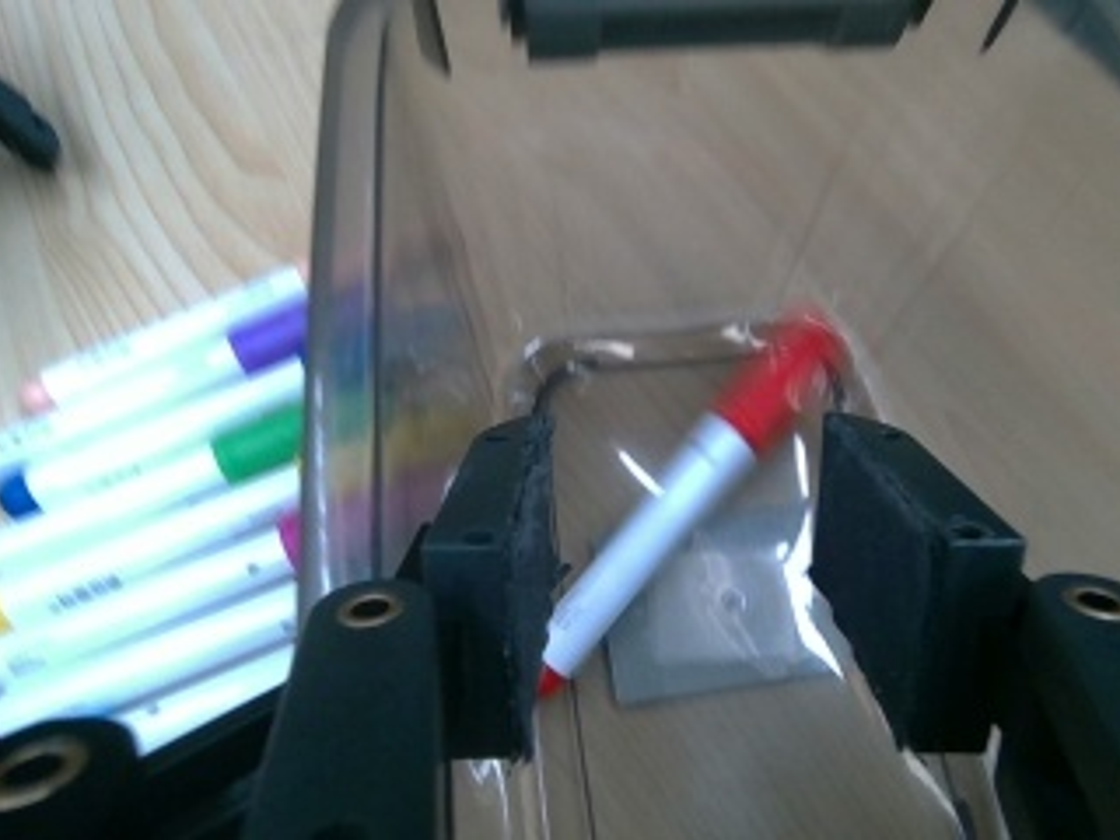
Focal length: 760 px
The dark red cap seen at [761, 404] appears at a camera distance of 24.8 centimetres.
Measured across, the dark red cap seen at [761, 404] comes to 2.1 centimetres.
